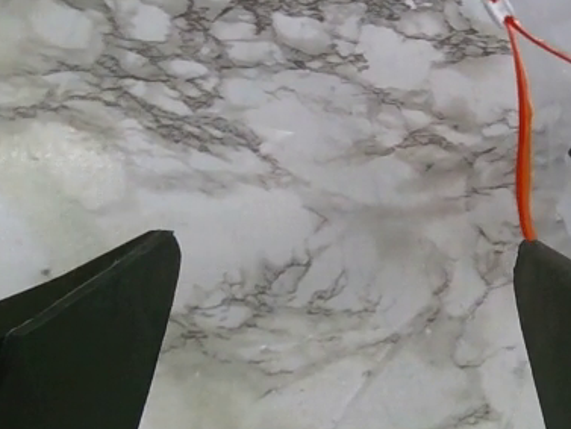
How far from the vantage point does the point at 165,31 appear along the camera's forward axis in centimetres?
34.3

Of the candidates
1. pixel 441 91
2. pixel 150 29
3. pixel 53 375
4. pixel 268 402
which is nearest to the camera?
pixel 53 375

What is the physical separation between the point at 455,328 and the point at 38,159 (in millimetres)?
282

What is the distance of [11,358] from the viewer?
3.44 inches

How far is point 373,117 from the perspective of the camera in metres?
0.385

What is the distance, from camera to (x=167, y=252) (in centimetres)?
15.0

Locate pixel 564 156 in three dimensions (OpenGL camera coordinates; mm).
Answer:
(216, 44, -436)

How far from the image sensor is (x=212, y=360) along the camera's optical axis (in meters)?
0.359

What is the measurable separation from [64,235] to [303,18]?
0.615ft

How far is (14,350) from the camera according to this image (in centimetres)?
8.8

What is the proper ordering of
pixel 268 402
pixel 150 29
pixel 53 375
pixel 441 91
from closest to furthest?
pixel 53 375 < pixel 150 29 < pixel 268 402 < pixel 441 91

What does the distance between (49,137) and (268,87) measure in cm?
12.4

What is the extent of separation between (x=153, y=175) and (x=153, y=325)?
0.214 meters

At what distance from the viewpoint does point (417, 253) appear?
39.8 centimetres

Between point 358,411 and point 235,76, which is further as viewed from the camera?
point 358,411

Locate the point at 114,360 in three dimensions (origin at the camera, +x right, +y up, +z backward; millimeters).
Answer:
(-32, -28, -120)

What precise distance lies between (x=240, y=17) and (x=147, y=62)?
0.061 metres

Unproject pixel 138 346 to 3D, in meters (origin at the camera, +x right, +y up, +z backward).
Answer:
(-0.030, -0.028, -0.132)

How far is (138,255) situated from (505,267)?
0.348m

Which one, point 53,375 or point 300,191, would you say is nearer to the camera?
point 53,375

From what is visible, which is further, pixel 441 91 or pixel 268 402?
pixel 441 91

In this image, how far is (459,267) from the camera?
409 mm

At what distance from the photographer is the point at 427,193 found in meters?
0.399
